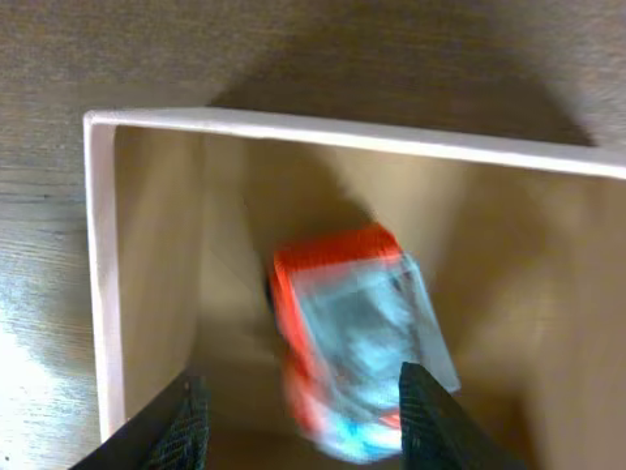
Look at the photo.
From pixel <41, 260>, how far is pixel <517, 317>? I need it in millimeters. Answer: 258
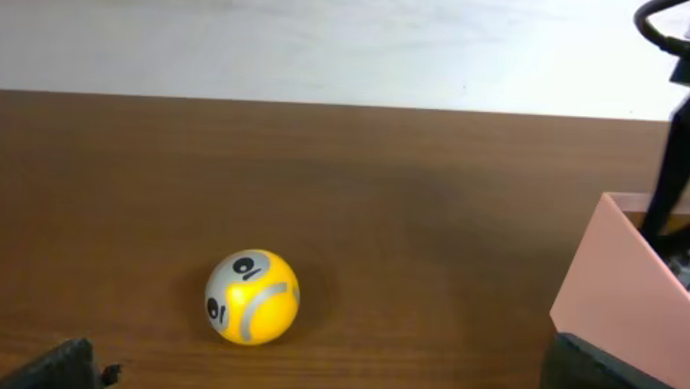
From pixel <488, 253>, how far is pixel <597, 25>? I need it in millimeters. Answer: 356
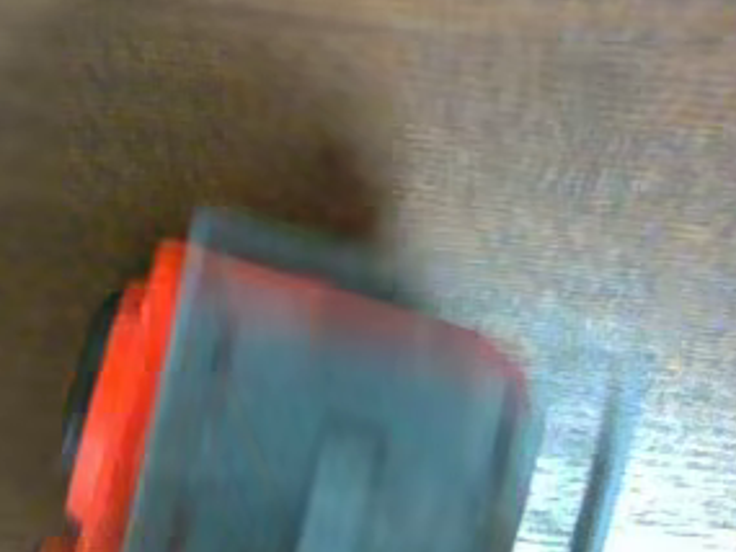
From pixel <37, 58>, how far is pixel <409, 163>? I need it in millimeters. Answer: 62
